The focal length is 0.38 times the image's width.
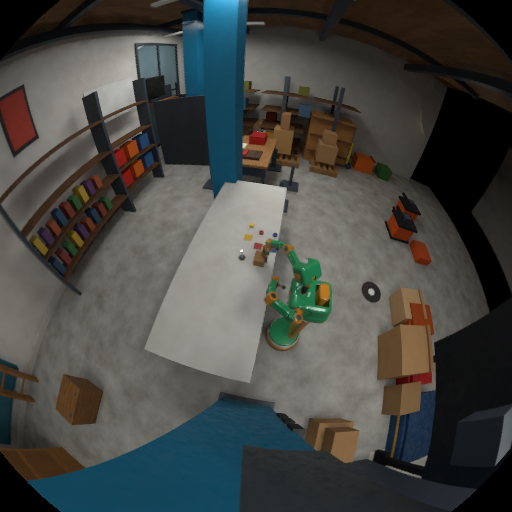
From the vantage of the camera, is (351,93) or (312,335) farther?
(351,93)

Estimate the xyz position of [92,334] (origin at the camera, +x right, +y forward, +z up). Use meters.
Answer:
(-2.389, 1.957, -1.147)

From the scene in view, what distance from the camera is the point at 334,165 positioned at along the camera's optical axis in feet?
15.66

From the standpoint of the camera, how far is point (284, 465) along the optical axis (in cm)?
31.2

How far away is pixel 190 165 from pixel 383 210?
5.12m

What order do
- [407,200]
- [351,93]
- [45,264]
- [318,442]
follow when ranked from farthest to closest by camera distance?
[351,93] > [407,200] > [45,264] > [318,442]

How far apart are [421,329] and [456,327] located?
6.248 feet

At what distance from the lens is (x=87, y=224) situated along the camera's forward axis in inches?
91.21

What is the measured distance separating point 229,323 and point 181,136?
4.62 meters

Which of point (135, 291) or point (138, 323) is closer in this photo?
point (138, 323)

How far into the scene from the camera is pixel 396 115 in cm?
391.7

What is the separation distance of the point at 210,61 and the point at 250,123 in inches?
141.69

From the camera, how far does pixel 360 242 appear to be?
324.5 centimetres

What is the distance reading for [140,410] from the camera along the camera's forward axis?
1.50 m

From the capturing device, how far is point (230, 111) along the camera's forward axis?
1.93m

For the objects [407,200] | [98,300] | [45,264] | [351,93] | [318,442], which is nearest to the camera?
[318,442]

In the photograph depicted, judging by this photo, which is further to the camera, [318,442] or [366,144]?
[366,144]

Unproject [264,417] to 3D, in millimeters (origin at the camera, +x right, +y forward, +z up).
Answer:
(59, 1021, -1123)

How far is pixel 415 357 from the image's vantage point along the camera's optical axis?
4.983ft

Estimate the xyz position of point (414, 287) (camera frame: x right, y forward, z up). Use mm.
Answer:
(2900, 2689, -576)

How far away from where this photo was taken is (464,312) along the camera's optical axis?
230.3 centimetres

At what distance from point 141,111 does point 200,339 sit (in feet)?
14.80

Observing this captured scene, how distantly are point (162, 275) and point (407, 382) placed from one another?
12.252 feet
